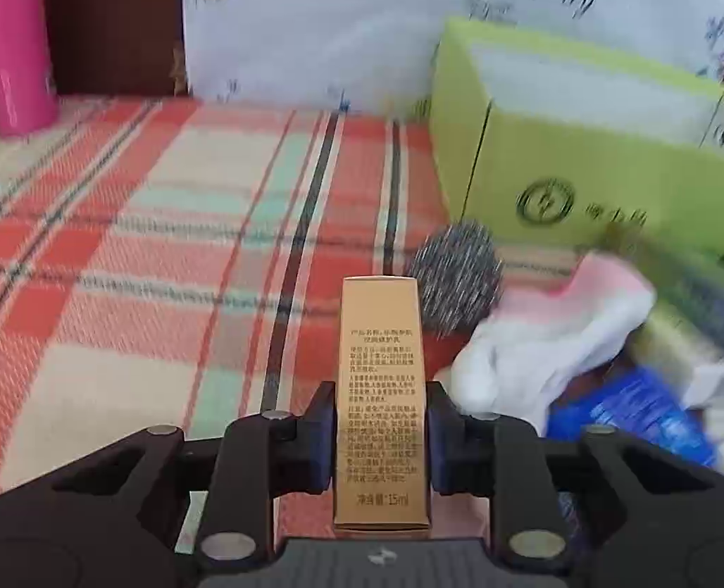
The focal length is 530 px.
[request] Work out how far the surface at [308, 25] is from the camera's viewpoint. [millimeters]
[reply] About 376 millimeters
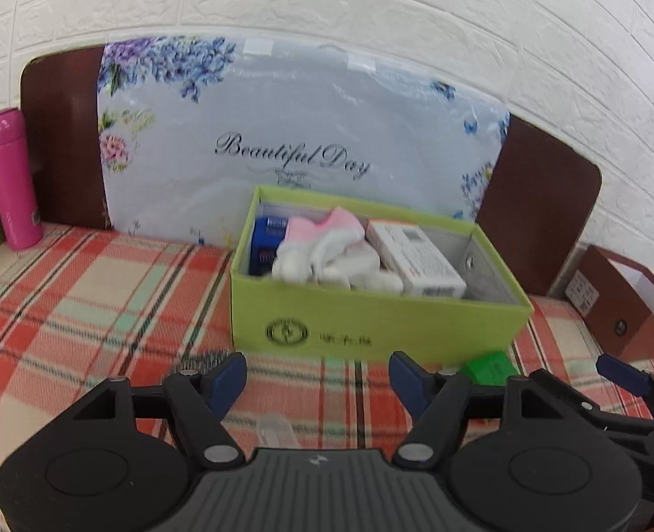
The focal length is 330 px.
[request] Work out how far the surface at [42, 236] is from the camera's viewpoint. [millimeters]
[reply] About 349 millimeters
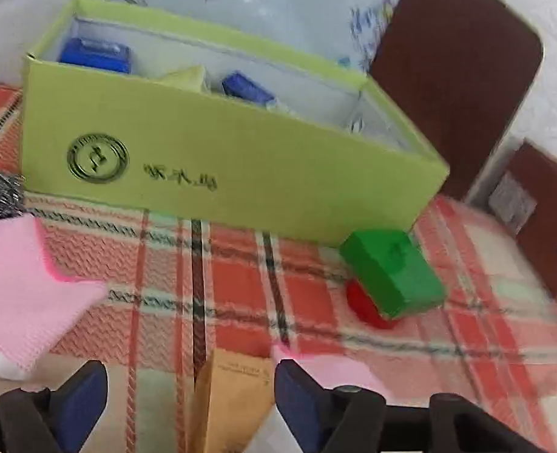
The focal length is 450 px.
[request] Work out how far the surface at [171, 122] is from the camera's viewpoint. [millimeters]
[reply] About 239 millimeters
